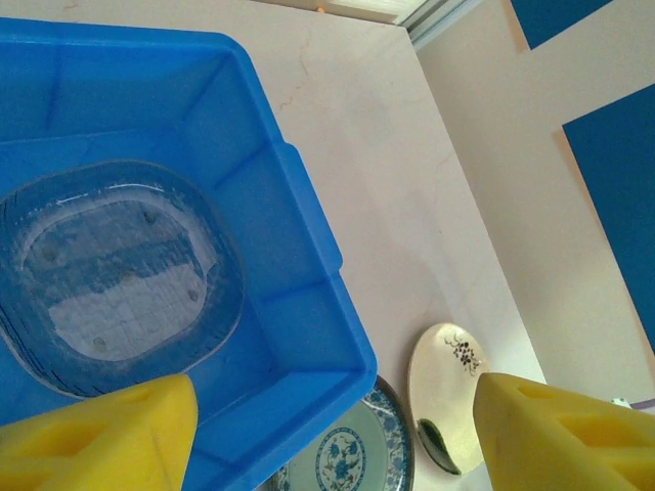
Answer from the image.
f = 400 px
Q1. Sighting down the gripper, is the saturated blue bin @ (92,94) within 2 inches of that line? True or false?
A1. False.

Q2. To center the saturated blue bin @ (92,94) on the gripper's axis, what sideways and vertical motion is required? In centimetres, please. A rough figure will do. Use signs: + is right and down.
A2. [-14, -5]

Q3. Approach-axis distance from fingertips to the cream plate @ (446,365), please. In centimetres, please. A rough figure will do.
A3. 28

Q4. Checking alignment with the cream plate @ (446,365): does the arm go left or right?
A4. right

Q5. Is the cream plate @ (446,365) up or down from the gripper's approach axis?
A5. down

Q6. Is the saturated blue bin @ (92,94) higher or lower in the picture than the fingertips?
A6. Higher.

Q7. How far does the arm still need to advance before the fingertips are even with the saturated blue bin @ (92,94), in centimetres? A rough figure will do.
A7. 18

